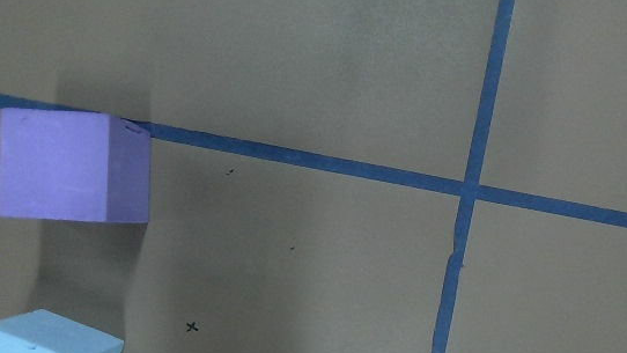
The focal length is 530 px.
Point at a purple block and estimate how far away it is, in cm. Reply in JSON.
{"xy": [73, 166], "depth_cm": 29.4}
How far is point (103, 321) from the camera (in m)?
0.36
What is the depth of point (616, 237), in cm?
37.1
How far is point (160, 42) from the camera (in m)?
0.35
